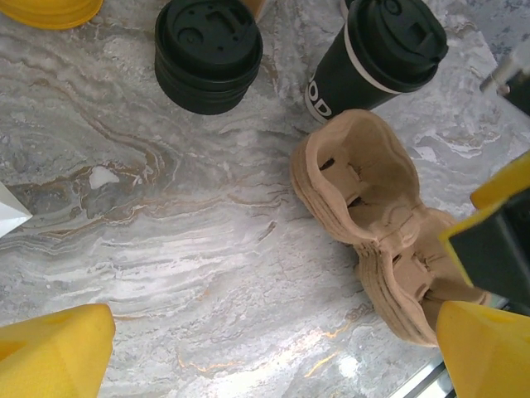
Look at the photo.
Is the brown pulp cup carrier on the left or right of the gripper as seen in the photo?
right
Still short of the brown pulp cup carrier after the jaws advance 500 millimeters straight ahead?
no
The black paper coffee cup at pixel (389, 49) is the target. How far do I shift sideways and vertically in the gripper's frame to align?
87 millimeters right / 69 millimeters up
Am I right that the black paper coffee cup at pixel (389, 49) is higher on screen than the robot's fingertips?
yes
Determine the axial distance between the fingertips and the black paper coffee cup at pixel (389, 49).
198 millimeters
